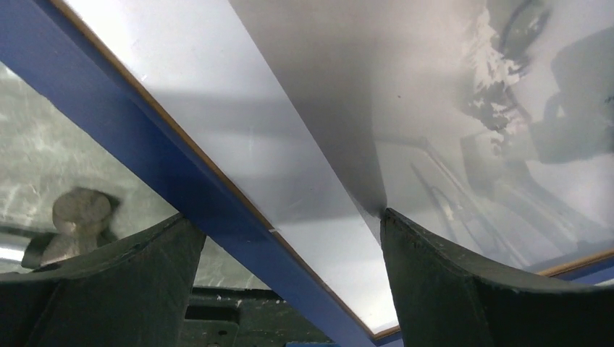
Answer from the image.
**Tell me whether point (63,164) is closer to the camera than point (120,308).**
No.

**Estimate depth: point (415,111). Use inches.**
Approx. 4.7 in.

**Kindly provide the distance between point (120,308) and point (415,111). Use inches.**
Approx. 4.5 in.

**Tell me the distance from the viewpoint to point (264,184). Use inches.**
Approx. 5.2 in.

**Is the distance from the camera to point (289,97) greater than the distance to point (258,326)?**
No.

**distance point (289,97) and point (468,113)
Use inches.**
Approx. 2.8 in.

**Are the camera and point (468,113) separated by more than 9 in?**
No.

